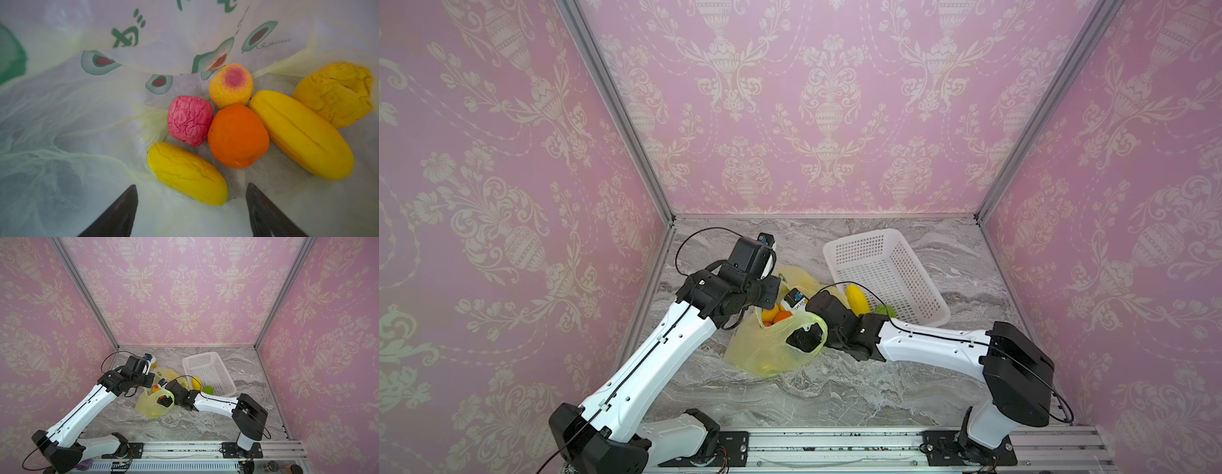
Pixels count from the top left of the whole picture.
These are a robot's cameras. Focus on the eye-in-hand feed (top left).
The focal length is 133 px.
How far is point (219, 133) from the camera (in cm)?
15.7
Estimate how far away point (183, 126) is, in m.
0.176
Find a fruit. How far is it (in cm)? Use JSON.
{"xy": [238, 135], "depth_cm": 14.8}
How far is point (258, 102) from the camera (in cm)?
17.4
